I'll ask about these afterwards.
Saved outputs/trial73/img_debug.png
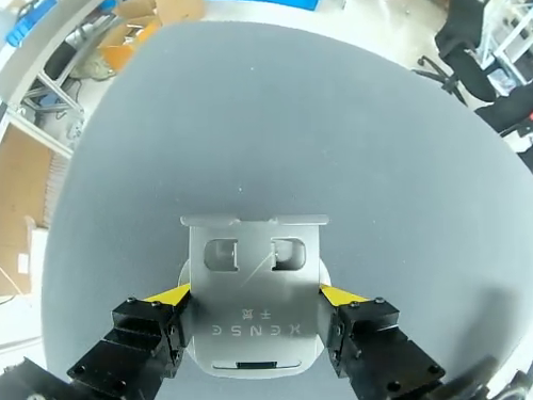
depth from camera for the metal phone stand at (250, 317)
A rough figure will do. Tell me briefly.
It's about 10 centimeters away.

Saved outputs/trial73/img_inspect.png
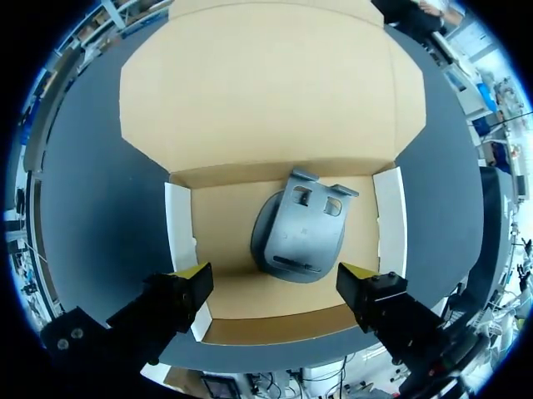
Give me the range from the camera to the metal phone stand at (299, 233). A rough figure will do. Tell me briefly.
14 centimeters.

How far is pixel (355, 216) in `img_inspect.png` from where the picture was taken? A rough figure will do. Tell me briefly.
About 17 centimeters from the camera.

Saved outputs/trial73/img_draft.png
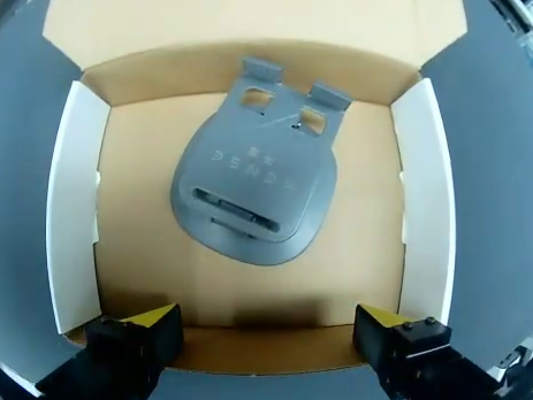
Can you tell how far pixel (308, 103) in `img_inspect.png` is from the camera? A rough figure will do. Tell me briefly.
11 centimeters.

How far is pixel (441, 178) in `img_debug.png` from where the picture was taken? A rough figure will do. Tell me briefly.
Roughly 21 centimeters from the viewpoint.

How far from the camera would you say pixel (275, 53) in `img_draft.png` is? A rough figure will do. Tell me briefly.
Around 11 centimeters.

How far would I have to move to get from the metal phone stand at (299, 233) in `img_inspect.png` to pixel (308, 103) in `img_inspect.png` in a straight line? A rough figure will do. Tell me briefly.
approx 10 centimeters

